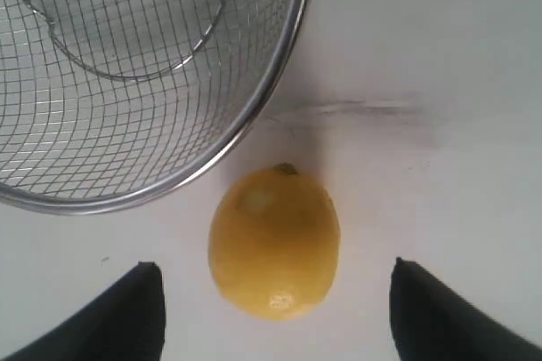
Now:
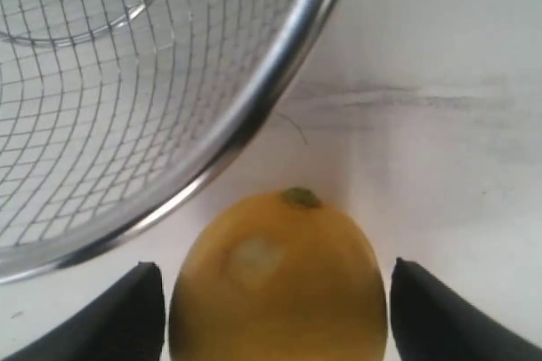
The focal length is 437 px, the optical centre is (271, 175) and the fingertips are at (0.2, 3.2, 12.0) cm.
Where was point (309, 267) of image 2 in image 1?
[287, 203]
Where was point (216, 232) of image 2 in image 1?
[236, 189]
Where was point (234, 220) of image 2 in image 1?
[246, 182]
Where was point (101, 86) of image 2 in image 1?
[166, 105]
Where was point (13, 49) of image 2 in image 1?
[111, 83]
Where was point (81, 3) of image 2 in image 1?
[154, 54]
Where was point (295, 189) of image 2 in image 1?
[282, 164]
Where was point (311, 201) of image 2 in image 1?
[291, 170]
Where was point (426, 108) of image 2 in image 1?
[369, 114]
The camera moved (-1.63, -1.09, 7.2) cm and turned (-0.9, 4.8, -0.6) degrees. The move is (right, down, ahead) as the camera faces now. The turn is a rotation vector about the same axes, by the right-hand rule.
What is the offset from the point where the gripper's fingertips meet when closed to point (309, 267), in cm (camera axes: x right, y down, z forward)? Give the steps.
Match in image 1: (287, 203)
Lens distortion: small
With the camera's turn undone = (287, 203) rotated by (0.9, -4.8, 0.6) degrees = (250, 196)
Parallax in y = 196 - 267 = -71 px
Pixels from centre = 196 - 175 = 21 px
Depth = (focal length * move down - pixels from centre * move ahead) / parallax = (437 * (-1.09) - 21 * 7.2) / (-71) = (-476.33 - 151.2) / (-71) = -627.53 / (-71) = 8.8 cm
Right of the camera = (x - centre x) * depth / focal length = (309 - 271) * 8.8 / 437 = 0.8 cm
Down from the camera = (y - centre y) * depth / focal length = (267 - 175) * 8.8 / 437 = 1.9 cm
Offset = (right, down, depth) - fingertips = (0.8, 1.9, 8.8) - (0.2, 3.2, 12.0) = (0.6, -1.3, -3.2) cm
Between the fingers? no
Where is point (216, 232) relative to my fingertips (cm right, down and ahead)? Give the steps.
Match in image 1: (236, 189)
Lens distortion: small
With the camera's turn undone = (236, 189) rotated by (0.9, -4.8, 0.6) degrees = (199, 182)
Parallax in y = 182 - 232 = -50 px
Pixels from centre = 182 - 175 = 7 px
Depth = (focal length * move down - pixels from centre * move ahead) / parallax = (437 * (-1.09) - 7 * 7.2) / (-50) = (-476.33 - 50.4) / (-50) = -526.73 / (-50) = 10.5 cm
Right of the camera = (x - centre x) * depth / focal length = (216 - 271) * 10.5 / 437 = -1.3 cm
Down from the camera = (y - centre y) * depth / focal length = (232 - 175) * 10.5 / 437 = 1.4 cm
Offset = (right, down, depth) - fingertips = (-1.3, 1.4, 10.5) - (0.2, 3.2, 12.0) = (-1.5, -1.8, -1.5) cm
Between the fingers? no
